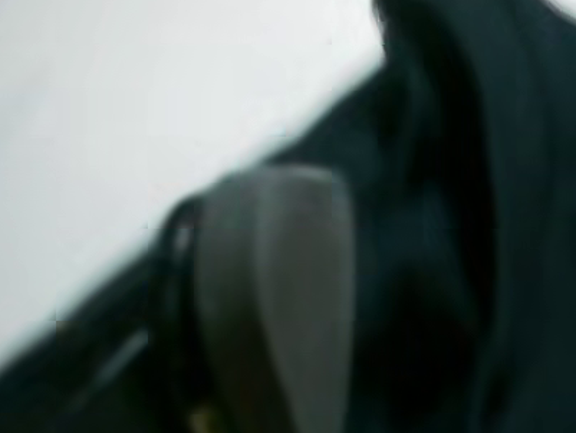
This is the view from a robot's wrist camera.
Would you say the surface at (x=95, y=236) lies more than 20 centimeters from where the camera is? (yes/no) yes
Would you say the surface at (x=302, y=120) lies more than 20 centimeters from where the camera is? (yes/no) yes
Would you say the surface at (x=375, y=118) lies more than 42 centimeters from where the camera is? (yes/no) no
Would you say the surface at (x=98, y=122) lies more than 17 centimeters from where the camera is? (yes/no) yes
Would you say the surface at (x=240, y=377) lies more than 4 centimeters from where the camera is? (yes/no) yes
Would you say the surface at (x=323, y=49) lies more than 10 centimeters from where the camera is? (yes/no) yes
